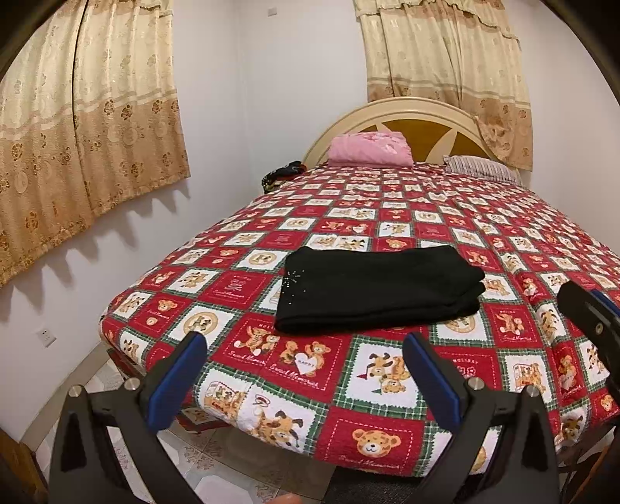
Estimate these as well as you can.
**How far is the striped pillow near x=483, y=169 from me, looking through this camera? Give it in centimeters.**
approximately 116.8cm

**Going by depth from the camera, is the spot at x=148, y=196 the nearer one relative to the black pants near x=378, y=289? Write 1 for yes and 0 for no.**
0

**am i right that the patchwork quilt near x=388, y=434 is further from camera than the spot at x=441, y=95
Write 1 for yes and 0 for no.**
0

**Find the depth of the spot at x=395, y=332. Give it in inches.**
approximately 10.6in

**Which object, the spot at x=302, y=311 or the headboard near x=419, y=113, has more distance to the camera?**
the headboard near x=419, y=113

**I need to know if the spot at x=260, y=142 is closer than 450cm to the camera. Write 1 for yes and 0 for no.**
1

